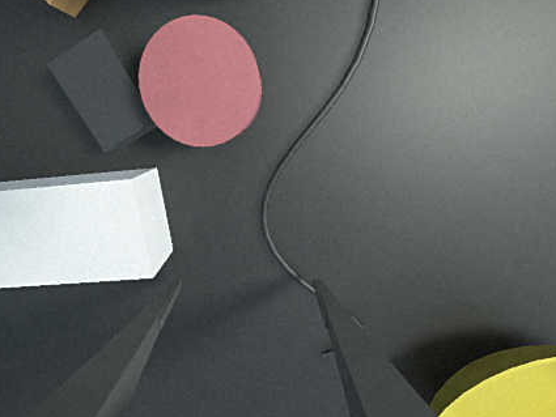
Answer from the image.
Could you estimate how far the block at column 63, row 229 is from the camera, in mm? approx. 135 mm
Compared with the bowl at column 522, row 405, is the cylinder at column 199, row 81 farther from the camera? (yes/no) no
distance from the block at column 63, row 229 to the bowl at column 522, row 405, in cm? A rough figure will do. approx. 30 cm
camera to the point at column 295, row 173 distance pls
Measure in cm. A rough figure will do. approx. 16 cm
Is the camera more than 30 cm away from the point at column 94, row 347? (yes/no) no
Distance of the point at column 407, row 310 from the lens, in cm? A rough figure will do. approx. 19 cm
